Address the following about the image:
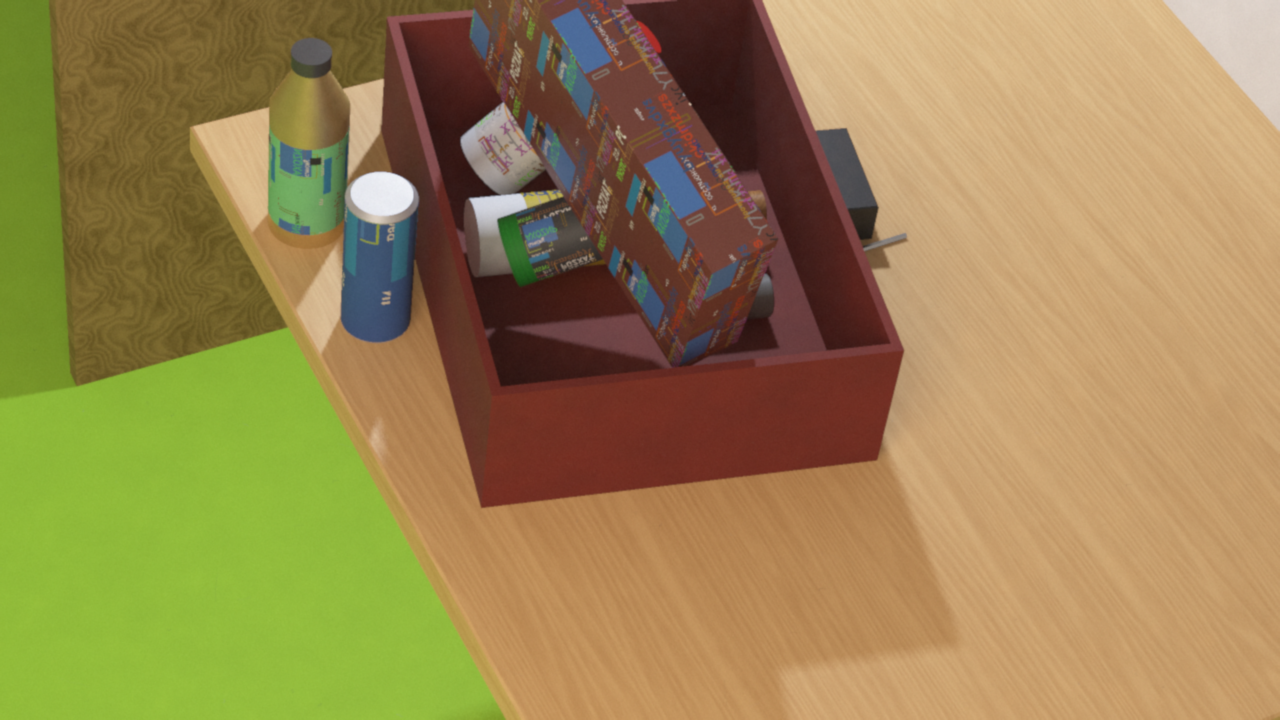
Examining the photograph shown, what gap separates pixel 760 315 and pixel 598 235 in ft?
0.589

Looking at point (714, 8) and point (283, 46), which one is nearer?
point (714, 8)

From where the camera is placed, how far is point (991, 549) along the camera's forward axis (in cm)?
213.1

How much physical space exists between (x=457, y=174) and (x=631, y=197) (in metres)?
0.346

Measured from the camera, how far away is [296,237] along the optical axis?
2.259 metres

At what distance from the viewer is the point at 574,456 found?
2.091m

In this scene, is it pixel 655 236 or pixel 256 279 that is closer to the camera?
pixel 655 236

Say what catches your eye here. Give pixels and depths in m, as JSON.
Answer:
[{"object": "bottle", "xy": [308, 150], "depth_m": 2.192}, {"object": "can", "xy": [378, 257], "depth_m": 2.135}]

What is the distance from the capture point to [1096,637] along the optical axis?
2.086m

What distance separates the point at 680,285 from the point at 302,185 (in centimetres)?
35.6

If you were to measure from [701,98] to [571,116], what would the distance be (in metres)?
0.376

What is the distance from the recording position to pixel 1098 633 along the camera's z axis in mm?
2088

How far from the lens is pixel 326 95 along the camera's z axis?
7.132 feet

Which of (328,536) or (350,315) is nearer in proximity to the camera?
(350,315)

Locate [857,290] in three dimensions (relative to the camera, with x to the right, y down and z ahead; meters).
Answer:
(0.160, -0.051, 2.157)

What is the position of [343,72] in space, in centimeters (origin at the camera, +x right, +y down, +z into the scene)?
(-28.6, -27.7, 283.6)

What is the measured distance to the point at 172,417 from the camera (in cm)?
296.3

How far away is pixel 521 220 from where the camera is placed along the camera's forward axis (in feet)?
7.145
